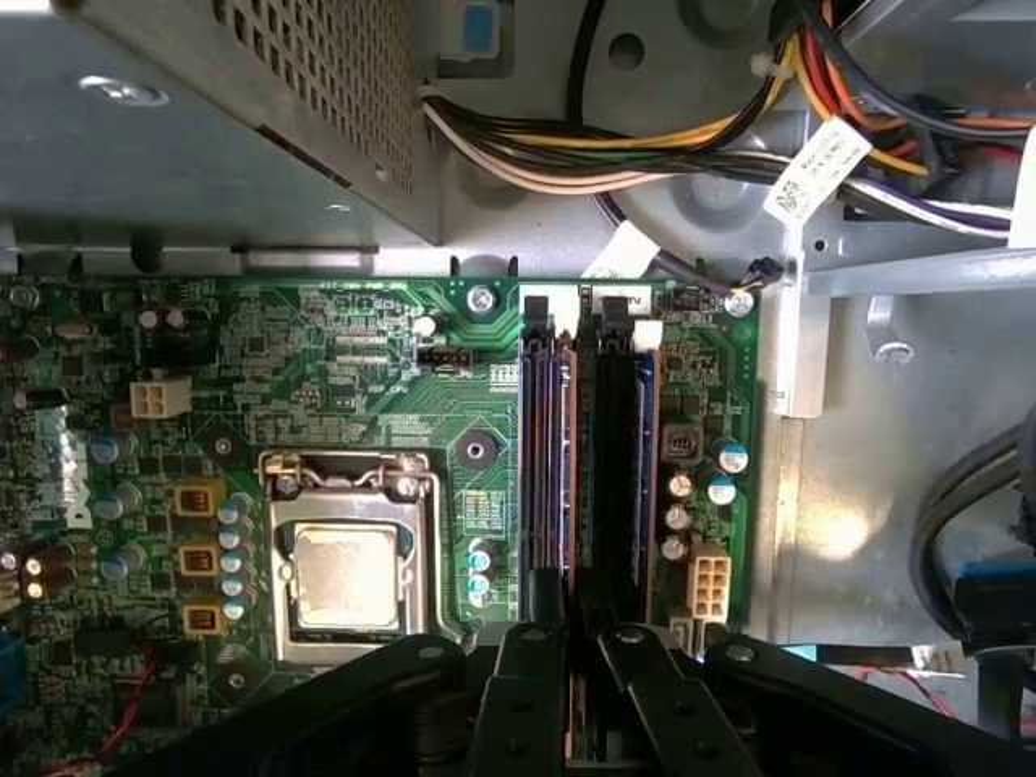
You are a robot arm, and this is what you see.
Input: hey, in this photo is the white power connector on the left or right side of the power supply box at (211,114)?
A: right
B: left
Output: A
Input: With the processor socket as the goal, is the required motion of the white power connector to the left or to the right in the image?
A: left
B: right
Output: A
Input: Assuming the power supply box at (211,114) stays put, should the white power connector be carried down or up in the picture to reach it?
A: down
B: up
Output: B
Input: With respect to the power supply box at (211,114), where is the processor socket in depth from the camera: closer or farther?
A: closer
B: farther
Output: B
